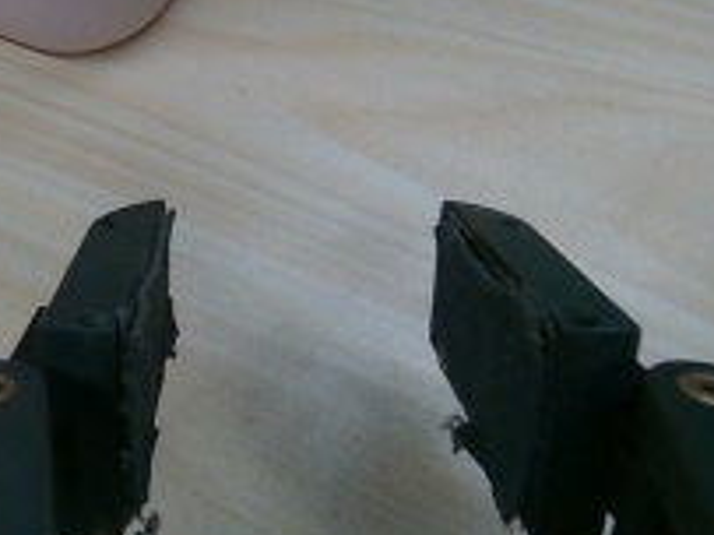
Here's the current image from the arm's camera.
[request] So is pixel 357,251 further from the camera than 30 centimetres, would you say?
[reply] No
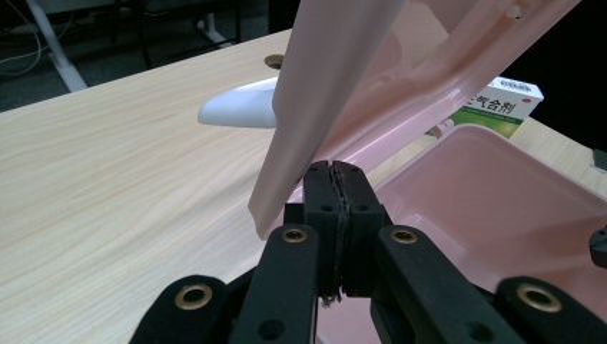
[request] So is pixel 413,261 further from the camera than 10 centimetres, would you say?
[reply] No
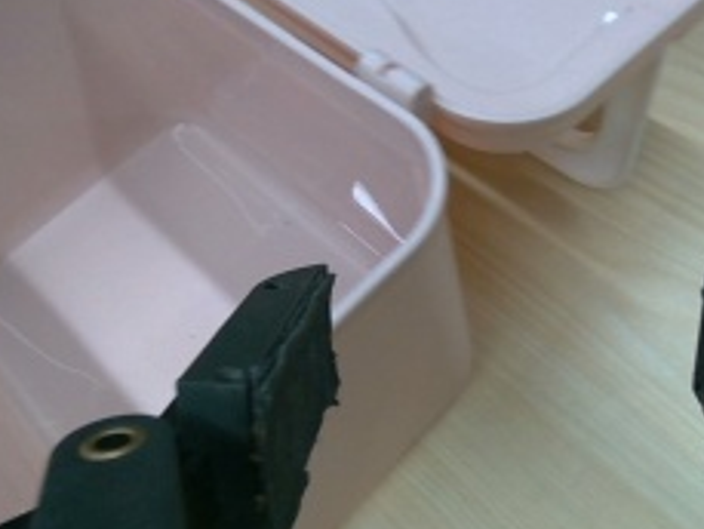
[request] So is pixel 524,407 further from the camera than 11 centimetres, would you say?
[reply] Yes
